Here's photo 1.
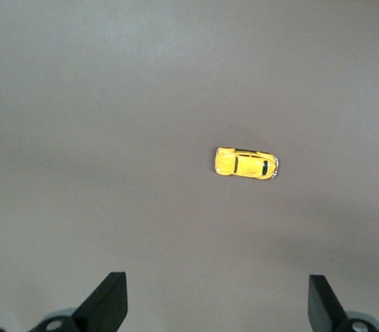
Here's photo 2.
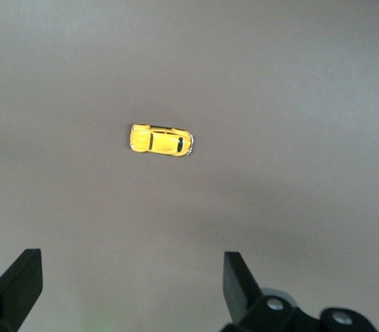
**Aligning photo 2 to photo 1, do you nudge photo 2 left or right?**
Right

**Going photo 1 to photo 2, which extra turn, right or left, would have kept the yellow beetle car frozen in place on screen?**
Left

